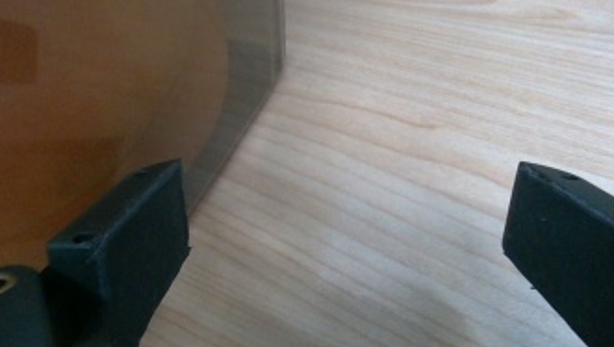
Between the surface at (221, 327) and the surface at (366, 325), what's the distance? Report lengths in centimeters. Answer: 4.2 centimeters
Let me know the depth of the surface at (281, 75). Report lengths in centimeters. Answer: 18.1 centimeters
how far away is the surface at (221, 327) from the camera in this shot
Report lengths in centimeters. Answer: 11.9 centimeters
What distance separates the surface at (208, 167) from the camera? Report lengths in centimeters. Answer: 14.4 centimeters
